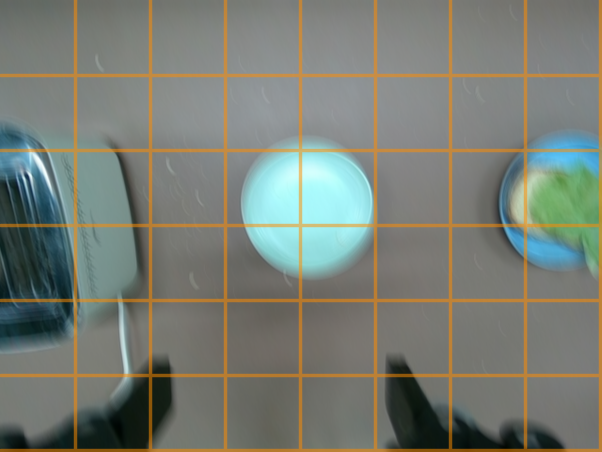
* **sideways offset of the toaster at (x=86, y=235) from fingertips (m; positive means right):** -0.249
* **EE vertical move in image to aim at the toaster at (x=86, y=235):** up
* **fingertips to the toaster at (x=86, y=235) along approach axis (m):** 0.268
